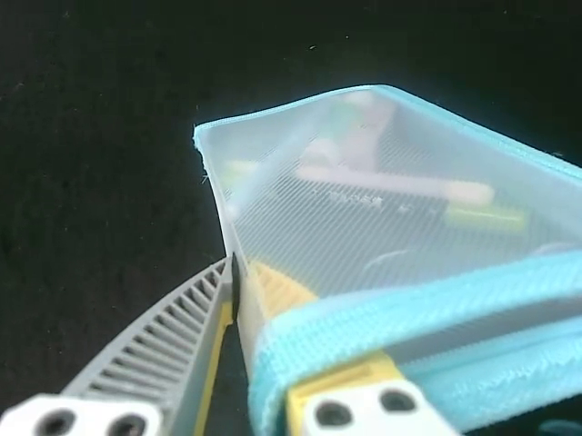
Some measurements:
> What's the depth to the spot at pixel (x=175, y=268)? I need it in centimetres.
28.1 cm
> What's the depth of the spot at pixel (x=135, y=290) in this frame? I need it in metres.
0.282 m
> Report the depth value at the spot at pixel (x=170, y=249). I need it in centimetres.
28.6 cm
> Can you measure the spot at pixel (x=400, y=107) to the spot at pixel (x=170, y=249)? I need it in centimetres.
18.3 cm
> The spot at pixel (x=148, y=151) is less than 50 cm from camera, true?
yep
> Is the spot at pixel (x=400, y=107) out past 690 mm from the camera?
nope
